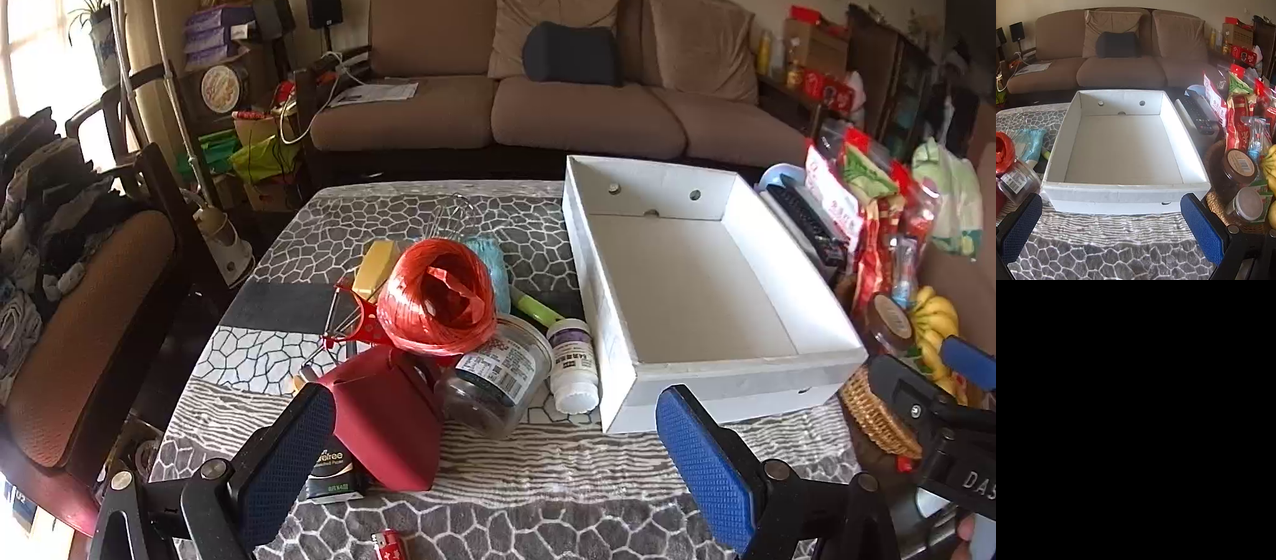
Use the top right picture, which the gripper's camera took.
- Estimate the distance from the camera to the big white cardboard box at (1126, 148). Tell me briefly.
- 0.493 m, roughly.
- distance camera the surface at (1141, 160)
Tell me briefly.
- Looks like 0.464 m.
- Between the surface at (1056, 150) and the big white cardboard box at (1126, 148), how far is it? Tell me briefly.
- Best guess: 0.218 m.
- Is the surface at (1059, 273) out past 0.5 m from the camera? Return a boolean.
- false
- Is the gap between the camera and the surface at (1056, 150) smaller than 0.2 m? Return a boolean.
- false
